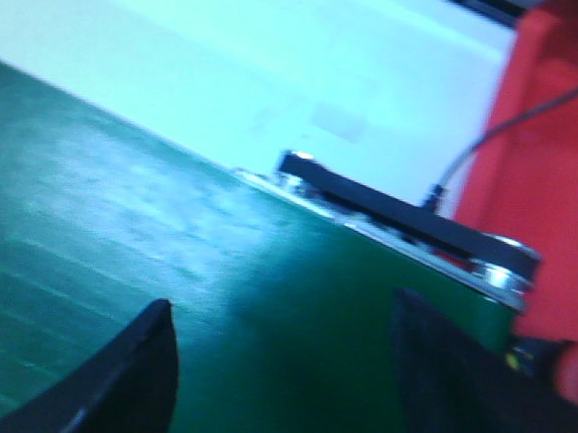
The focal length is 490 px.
1. Need depth of the surface at (x=332, y=210) from the camera. Use m. No need to be exact.
0.21 meters
2. Let me know the depth of the surface at (x=443, y=151). Use m. No need to be exact.
0.28 meters
3. Estimate the extra distance from the camera to the surface at (x=484, y=230) compared with the surface at (x=302, y=199). Use m. No need to be exact.
0.07 meters
4. How much distance lies between the surface at (x=484, y=230) and the surface at (x=131, y=357), point to point? Use m. No need to be exact.
0.23 meters
5. depth of the surface at (x=369, y=140)
Use m. No need to be exact.
0.28 meters
6. Say the depth of the surface at (x=131, y=357). Use m. No need to be exact.
0.09 meters
7. Using depth, how far is the surface at (x=19, y=346) from the surface at (x=302, y=199)? Use m. No need to be exact.
0.13 meters
8. What distance separates the surface at (x=19, y=346) from the camera? Use m. No need to be exact.
0.19 meters
